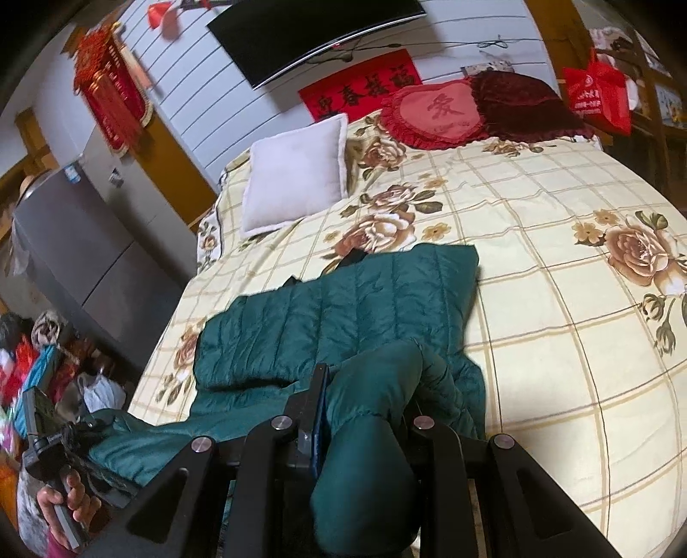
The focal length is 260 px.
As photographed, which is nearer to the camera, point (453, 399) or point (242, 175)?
point (453, 399)

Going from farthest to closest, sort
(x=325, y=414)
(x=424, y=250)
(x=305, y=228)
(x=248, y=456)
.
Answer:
(x=305, y=228), (x=424, y=250), (x=325, y=414), (x=248, y=456)

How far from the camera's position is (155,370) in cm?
62.8

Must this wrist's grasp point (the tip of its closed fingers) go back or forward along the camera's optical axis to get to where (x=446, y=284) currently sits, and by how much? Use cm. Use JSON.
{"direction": "forward", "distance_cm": 14.1}

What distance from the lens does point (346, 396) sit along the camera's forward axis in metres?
0.088

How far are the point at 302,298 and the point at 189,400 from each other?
34.4cm

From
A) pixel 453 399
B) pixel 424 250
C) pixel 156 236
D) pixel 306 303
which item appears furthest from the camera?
pixel 156 236

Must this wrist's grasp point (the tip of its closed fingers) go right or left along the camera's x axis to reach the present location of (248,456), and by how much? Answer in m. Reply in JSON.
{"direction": "left", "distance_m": 0.029}

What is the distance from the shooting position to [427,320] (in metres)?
0.255

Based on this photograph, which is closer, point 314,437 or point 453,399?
point 314,437

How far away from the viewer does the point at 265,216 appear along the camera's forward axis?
83.4cm

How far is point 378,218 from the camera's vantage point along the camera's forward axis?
22.30 inches

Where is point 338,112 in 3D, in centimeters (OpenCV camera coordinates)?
(-3.1, -81.5, 90.9)

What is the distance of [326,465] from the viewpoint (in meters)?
0.067

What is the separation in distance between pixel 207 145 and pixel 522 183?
4.389 ft

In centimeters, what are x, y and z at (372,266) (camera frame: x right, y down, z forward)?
(3.4, -4.8, 33.1)

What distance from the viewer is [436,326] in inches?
9.79

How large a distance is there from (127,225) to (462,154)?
1941mm

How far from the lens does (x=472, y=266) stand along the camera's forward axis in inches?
11.39

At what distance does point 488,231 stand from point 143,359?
1572 mm

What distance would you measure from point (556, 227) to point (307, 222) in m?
0.632

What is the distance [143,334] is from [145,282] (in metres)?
0.306

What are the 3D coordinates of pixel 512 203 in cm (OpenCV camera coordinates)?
(30.8, -18.8, 39.3)

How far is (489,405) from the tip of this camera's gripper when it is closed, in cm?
17.9

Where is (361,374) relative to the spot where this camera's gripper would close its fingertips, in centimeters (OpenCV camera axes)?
(0.5, -1.0, -3.2)

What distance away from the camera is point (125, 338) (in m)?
1.024

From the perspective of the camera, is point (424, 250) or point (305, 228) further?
point (305, 228)
